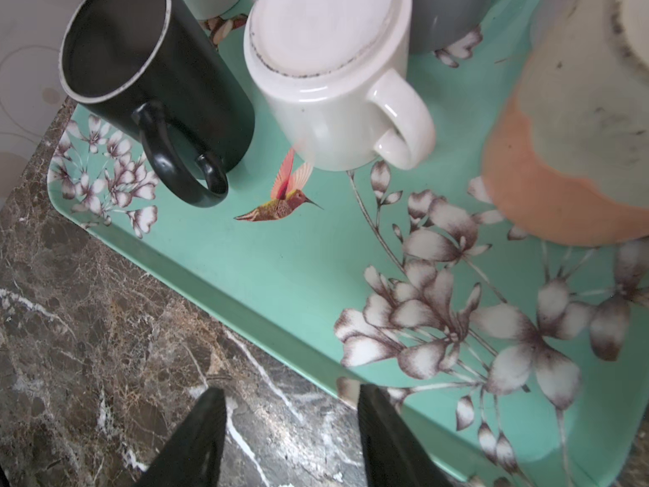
**Question:** How far must the end effector move forward until its tips are level with the black mug near [145, 71]? A rough figure will do. Say it as you would aloud.
**Answer:** ten centimetres

**Question:** how far do I still have to push forward to be even with the tray near [560, 318]
A rough figure will do. Say it as you would aloud.
**Answer:** five centimetres

**Question:** In this wrist-cam shot, should you move up or down to point straight at the black mug near [145, 71]?
**Answer:** up

**Question:** In the left-right direction, how far is the tray near [560, 318] from the fingers? A rough figure will do. Say it as you would aloud.
**Answer:** right fourteen centimetres

**Question:** left or right for the black mug near [145, 71]
**Answer:** left

